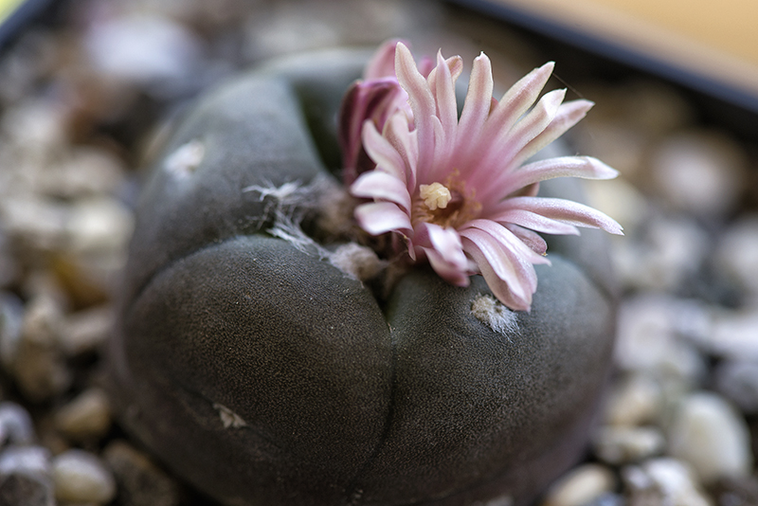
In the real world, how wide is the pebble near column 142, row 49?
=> 0.010m.
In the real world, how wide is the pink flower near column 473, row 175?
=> 0.019m.
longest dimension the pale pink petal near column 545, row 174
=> 0.011m.
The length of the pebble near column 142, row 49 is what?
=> 0.016m.
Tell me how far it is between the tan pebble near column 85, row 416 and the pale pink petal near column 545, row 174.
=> 0.054m.
